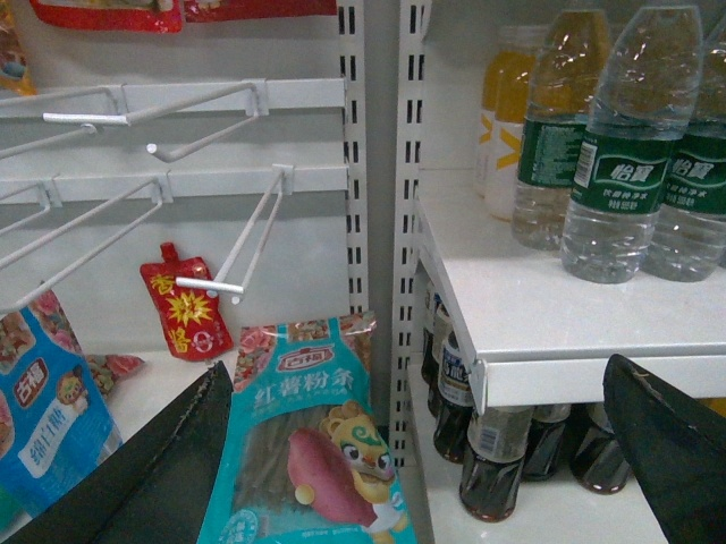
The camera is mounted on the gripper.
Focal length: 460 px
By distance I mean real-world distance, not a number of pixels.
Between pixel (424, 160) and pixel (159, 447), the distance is 0.553 m.
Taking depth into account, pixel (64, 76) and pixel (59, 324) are 0.270 m apart.
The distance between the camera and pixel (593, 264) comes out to 0.367 m.
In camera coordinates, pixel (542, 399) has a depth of 0.295 m.
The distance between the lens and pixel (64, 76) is 0.483 m.
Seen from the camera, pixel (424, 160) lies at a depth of 0.584 m.
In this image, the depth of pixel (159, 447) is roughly 0.073 m.
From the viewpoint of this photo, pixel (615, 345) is 0.301 m away.
